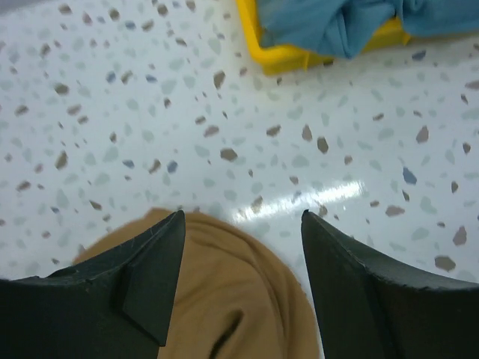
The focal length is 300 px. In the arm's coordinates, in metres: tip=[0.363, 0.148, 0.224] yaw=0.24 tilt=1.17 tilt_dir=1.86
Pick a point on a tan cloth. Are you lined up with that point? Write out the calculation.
Tan cloth: pixel (242, 307)
Going straight down, the gripper lands at: (267, 248)
Offset right in the picture ~ -0.019 m
Offset up in the picture ~ -0.054 m
Picture right, in the arm's axes = (cos(yaw), sin(yaw)) = (cos(0.24), sin(0.24)) = (0.971, 0.238)
Picture up, in the arm's axes = (-sin(yaw), cos(yaw)) = (-0.238, 0.971)
Move = offset right * picture right + offset up * picture up = -0.019 * (0.971, 0.238) + (-0.054) * (-0.238, 0.971) = (-0.006, -0.057) m
Goal = tip + move = (0.363, 0.148) + (-0.006, -0.057) = (0.357, 0.091) m
Length of the move = sqrt((-0.006)**2 + (-0.057)**2) = 0.057 m
Lined up (within 0.02 m)? 0.057 >= 0.02, so no
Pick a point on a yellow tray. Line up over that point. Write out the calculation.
Yellow tray: pixel (285, 57)
Going straight down, the gripper lands at: (267, 248)
Offset right in the picture ~ 0.028 m
Offset up in the picture ~ 0.196 m
Picture right, in the arm's axes = (cos(yaw), sin(yaw)) = (cos(0.24), sin(0.24)) = (0.971, 0.238)
Picture up, in the arm's axes = (-sin(yaw), cos(yaw)) = (-0.238, 0.971)
Move = offset right * picture right + offset up * picture up = 0.028 * (0.971, 0.238) + 0.196 * (-0.238, 0.971) = (-0.019, 0.197) m
Goal = tip + move = (0.363, 0.148) + (-0.019, 0.197) = (0.344, 0.345) m
Length of the move = sqrt((-0.019)**2 + 0.197**2) = 0.198 m
Lined up to begin with (within 0.02 m)? 0.198 >= 0.02, so no
